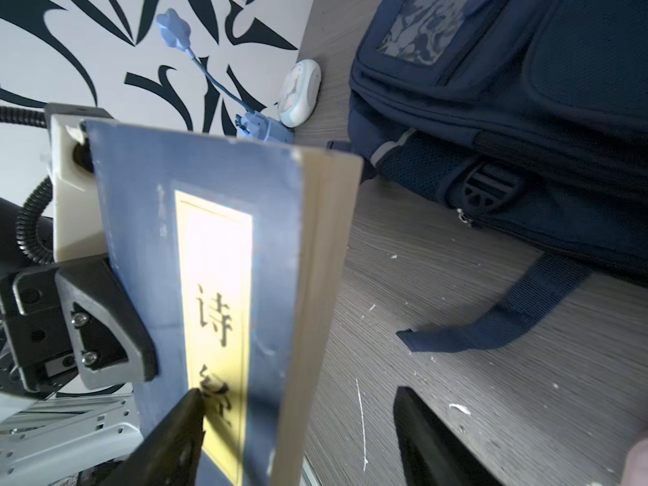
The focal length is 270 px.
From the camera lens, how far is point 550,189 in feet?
0.552

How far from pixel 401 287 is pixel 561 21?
207 millimetres

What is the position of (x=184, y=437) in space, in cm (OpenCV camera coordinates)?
(-3.8, 5.0, 7.2)

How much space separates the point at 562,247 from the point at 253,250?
17.8 cm

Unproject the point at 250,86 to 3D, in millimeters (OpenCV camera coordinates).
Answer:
(-166, -329, 601)

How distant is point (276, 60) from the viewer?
61.6 centimetres

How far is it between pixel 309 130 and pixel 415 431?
485 millimetres

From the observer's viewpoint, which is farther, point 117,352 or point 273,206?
point 117,352

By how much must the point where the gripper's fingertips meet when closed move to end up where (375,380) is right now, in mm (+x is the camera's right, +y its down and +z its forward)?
(60, 82, 190)

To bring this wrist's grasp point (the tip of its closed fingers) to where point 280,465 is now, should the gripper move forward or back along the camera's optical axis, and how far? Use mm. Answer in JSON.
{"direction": "back", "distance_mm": 18}

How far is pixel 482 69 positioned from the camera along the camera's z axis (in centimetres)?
19.9

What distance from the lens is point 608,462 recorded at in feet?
0.529

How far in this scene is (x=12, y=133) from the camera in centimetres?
40.7

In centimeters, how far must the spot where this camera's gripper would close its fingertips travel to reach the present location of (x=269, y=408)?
2.8

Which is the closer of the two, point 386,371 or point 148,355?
point 148,355

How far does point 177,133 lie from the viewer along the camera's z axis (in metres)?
0.068

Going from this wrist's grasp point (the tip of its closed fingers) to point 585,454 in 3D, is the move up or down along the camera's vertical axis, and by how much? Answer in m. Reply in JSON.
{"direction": "down", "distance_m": 0.063}

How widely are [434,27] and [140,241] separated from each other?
276mm

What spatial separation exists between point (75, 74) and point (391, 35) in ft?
1.720

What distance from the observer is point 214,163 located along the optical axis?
0.201ft

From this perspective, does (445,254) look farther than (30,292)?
Yes

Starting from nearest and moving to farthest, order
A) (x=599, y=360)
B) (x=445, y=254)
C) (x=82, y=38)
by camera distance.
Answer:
(x=599, y=360)
(x=445, y=254)
(x=82, y=38)

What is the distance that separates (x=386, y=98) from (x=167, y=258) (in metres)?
0.254

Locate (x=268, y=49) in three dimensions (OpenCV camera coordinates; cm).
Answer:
(-12.5, -40.5, 60.1)

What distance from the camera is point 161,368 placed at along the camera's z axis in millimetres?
107

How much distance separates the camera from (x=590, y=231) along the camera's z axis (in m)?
0.153

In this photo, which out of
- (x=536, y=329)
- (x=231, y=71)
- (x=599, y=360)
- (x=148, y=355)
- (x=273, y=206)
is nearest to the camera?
(x=273, y=206)
